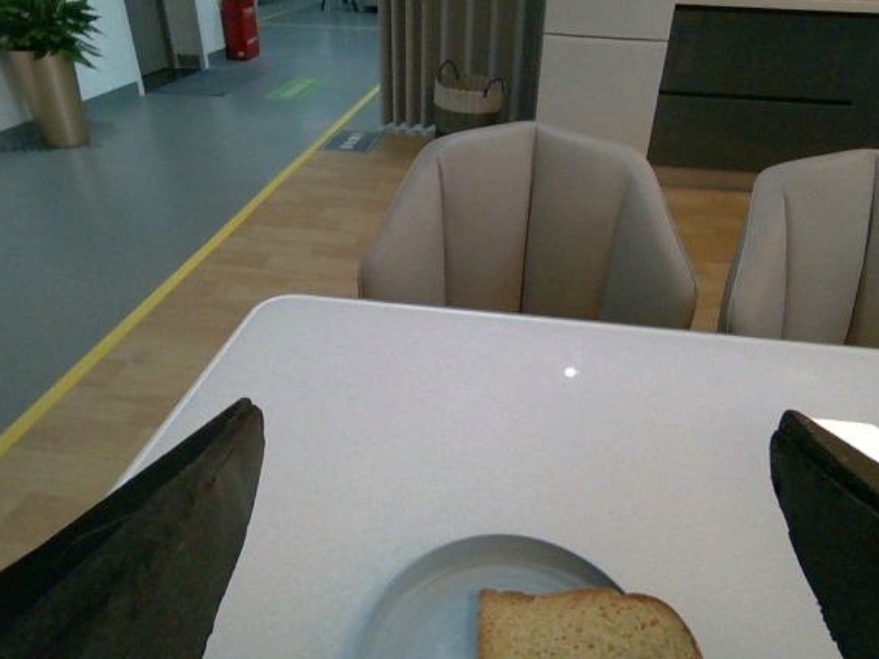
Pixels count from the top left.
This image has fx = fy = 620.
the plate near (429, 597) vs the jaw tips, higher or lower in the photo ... lower
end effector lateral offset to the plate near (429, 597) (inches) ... left 1
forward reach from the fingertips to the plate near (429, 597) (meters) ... 0.20
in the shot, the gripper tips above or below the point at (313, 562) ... above
